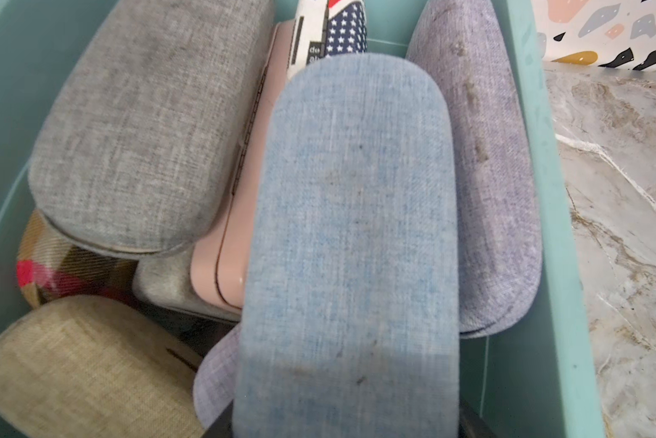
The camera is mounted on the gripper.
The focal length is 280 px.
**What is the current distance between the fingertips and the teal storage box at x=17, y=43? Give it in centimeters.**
19 cm.

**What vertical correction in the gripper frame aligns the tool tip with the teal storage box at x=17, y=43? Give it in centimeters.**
10 cm up.

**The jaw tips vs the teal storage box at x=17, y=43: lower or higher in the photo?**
Lower.

